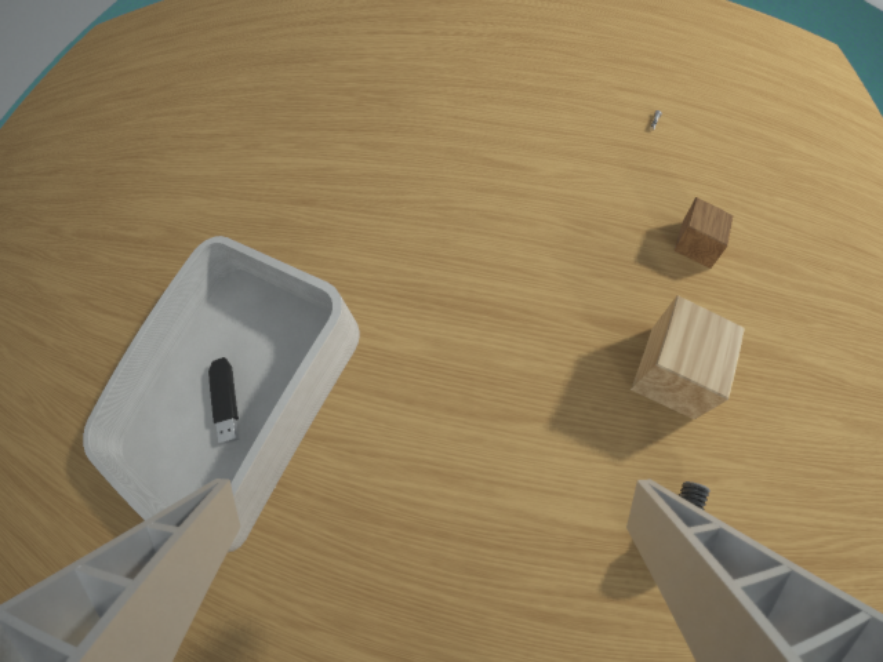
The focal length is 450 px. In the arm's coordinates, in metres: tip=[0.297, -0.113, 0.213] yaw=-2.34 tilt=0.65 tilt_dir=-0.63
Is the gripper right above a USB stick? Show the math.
USB stick: at (224, 400)
Going straight down, the gripper lands at: (459, 518)
Gap right in the image ≈ -0.133 m
Gap up in the image ≈ 0.059 m
Image right, in the arm's axes = (cos(yaw), sin(yaw)) = (cos(-2.34), sin(-2.34)) = (-0.696, -0.718)
Image up, in the arm's axes = (-sin(yaw), cos(yaw)) = (0.718, -0.696)
Move = gap right * image right + gap up * image up = -0.133 * (-0.696, -0.718) + 0.059 * (0.718, -0.696) = (0.135, 0.054) m
Goal = tip + move = (0.297, -0.113) + (0.135, 0.054) = (0.432, -0.059) m
Distance to move = sqrt(0.135^2 + 0.054^2) = 0.145 m
Lined up (within 0.02 m)? 0.145 >= 0.02, so no
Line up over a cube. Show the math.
Cube: at (689, 359)
Going straight down, the gripper lands at: (459, 518)
Gap right in the image ≈ 0.112 m
Gap up in the image ≈ 0.064 m
Image right, in the arm's axes = (cos(yaw), sin(yaw)) = (cos(-2.34), sin(-2.34)) = (-0.696, -0.718)
Image up, in the arm's axes = (-sin(yaw), cos(yaw)) = (0.718, -0.696)
Move = gap right * image right + gap up * image up = 0.112 * (-0.696, -0.718) + 0.064 * (0.718, -0.696) = (-0.032, -0.125) m
Goal = tip + move = (0.297, -0.113) + (-0.032, -0.125) = (0.265, -0.238) m
Distance to move = sqrt((-0.032)^2 + (-0.125)^2) = 0.129 m
Lined up already (within 0.02 m)? 0.129 >= 0.02, so no
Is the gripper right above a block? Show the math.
Block: at (704, 233)
Going straight down, the gripper lands at: (459, 518)
Gap right in the image ≈ 0.152 m
Gap up in the image ≈ 0.145 m
Image right, in the arm's axes = (cos(yaw), sin(yaw)) = (cos(-2.34), sin(-2.34)) = (-0.696, -0.718)
Image up, in the arm's axes = (-sin(yaw), cos(yaw)) = (0.718, -0.696)
Move = gap right * image right + gap up * image up = 0.152 * (-0.696, -0.718) + 0.145 * (0.718, -0.696) = (-0.002, -0.210) m
Goal = tip + move = (0.297, -0.113) + (-0.002, -0.210) = (0.295, -0.323) m
Distance to move = sqrt((-0.002)^2 + (-0.210)^2) = 0.210 m
Lined up (within 0.02 m)? 0.210 >= 0.02, so no
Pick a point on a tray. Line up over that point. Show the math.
Tray: at (170, 381)
Going straight down, the gripper lands at: (459, 518)
Gap right in the image ≈ -0.183 m
Gap up in the image ≈ 0.074 m
Image right, in the arm's axes = (cos(yaw), sin(yaw)) = (cos(-2.34), sin(-2.34)) = (-0.696, -0.718)
Image up, in the arm's axes = (-sin(yaw), cos(yaw)) = (0.718, -0.696)
Move = gap right * image right + gap up * image up = -0.183 * (-0.696, -0.718) + 0.074 * (0.718, -0.696) = (0.180, 0.080) m
Goal = tip + move = (0.297, -0.113) + (0.180, 0.080) = (0.477, -0.033) m
Distance to move = sqrt(0.180^2 + 0.080^2) = 0.197 m
Lined up already (within 0.02 m)? 0.197 >= 0.02, so no
